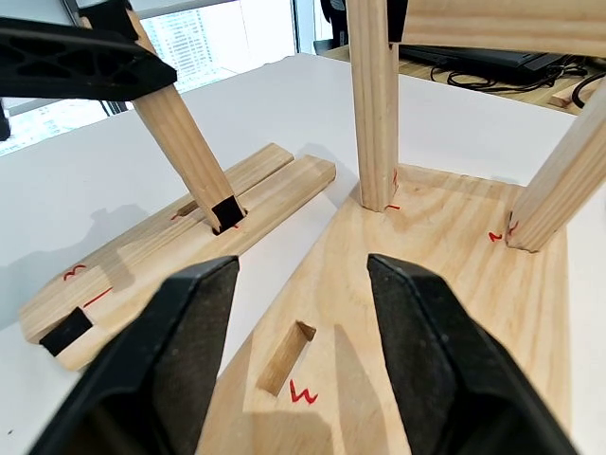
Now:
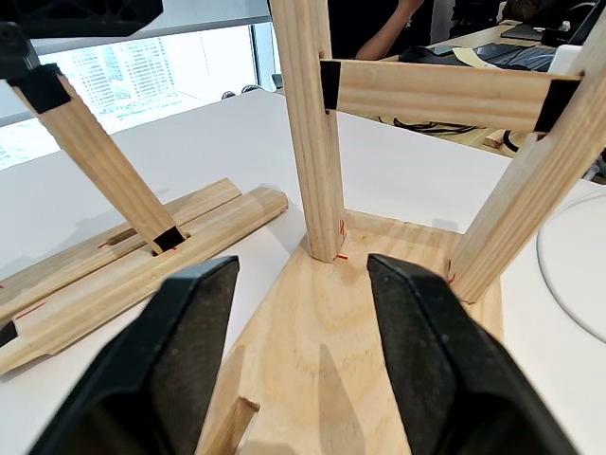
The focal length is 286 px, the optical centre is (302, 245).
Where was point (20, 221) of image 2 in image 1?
[87, 176]
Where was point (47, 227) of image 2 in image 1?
[112, 182]
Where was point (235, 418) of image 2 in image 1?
[291, 341]
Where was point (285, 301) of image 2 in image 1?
[337, 245]
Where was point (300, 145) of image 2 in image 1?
[360, 83]
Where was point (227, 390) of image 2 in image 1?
[285, 315]
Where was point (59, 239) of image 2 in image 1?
[123, 191]
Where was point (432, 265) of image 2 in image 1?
[490, 216]
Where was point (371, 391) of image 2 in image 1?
hidden
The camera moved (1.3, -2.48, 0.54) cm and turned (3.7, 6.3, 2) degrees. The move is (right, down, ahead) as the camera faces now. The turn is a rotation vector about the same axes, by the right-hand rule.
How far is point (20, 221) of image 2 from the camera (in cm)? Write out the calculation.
Same point in image 1: (87, 176)
Lens distortion: small
With the camera's turn undone = (87, 176) rotated by (-3.7, -6.3, -2) degrees = (34, 198)
Parallax in y = 198 - 221 = -23 px
Pixels from centre = 198 - 245 = -47 px
Depth = (focal length * move down - pixels from centre * move ahead) / parallax = (286 * (-2.48) - (-47) * 0.54) / (-23) = (-709.28 - (-25.38)) / (-23) = -683.9 / (-23) = 29.7 cm
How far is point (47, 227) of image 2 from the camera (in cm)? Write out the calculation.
Same point in image 1: (112, 182)
Lens distortion: small
With the camera's turn undone = (112, 182) rotated by (-3.7, -6.3, -2) degrees = (64, 204)
Parallax in y = 204 - 227 = -23 px
Pixels from centre = 204 - 245 = -41 px
Depth = (focal length * move down - pixels from centre * move ahead) / parallax = (286 * (-2.48) - (-41) * 0.54) / (-23) = (-709.28 - (-22.14)) / (-23) = -687.14 / (-23) = 29.9 cm
